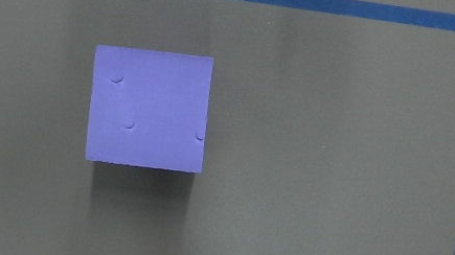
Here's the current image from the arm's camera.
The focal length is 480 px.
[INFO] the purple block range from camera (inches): 9.8
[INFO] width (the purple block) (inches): 2.4
